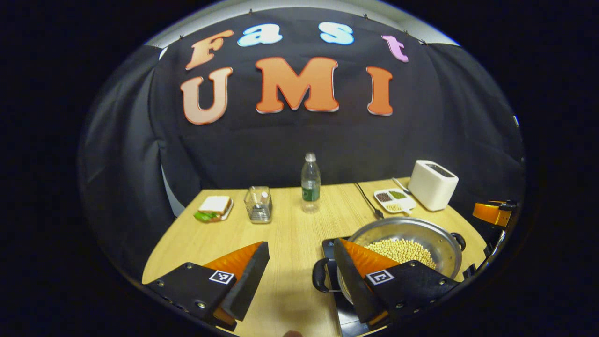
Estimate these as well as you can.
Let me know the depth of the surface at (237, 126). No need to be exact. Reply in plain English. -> Roughly 667 mm.
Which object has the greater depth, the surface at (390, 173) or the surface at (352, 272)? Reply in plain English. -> The more distant is the surface at (390, 173).
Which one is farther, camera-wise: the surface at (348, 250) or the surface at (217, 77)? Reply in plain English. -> That would be the surface at (217, 77).
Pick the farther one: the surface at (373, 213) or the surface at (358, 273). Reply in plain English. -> The surface at (373, 213) is the more distant one.
